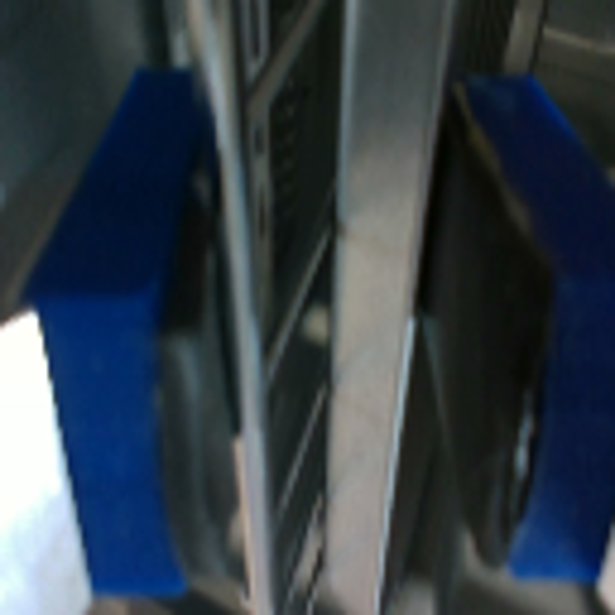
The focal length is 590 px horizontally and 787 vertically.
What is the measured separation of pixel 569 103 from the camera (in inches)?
10.31

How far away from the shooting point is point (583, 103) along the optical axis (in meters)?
0.261

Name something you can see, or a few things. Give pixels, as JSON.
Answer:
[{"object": "pan", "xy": [381, 290]}, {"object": "clamp", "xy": [324, 338]}]

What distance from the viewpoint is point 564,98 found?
0.861 feet
